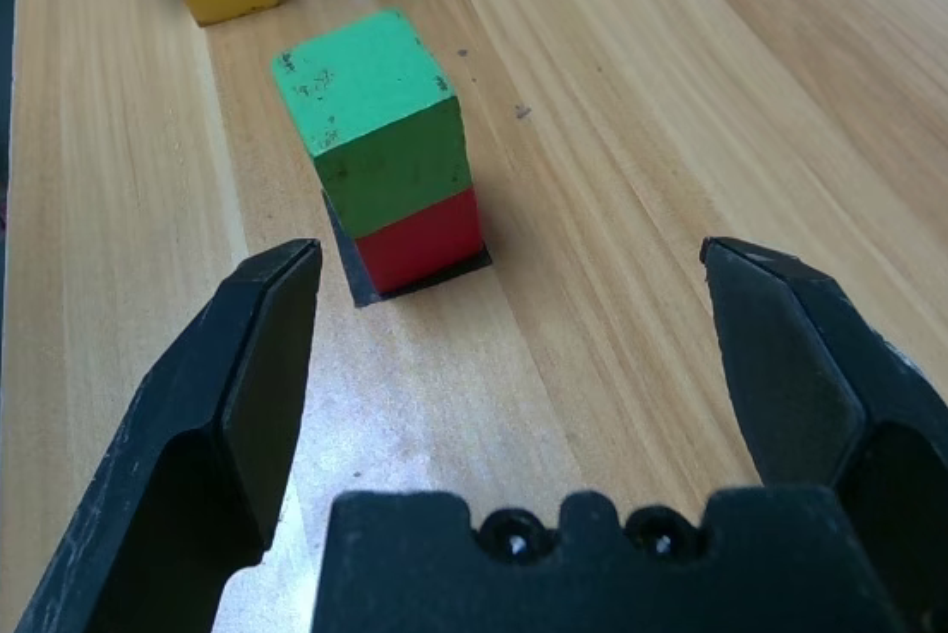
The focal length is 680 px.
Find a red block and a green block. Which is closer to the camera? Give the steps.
Red block: at (434, 237), depth ≈ 21.3 cm
Green block: at (372, 103), depth ≈ 16.8 cm
Depths: 16.8 < 21.3
Closer to the camera: green block
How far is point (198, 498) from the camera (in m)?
0.08
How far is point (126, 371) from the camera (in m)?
0.22
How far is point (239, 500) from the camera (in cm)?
8.5
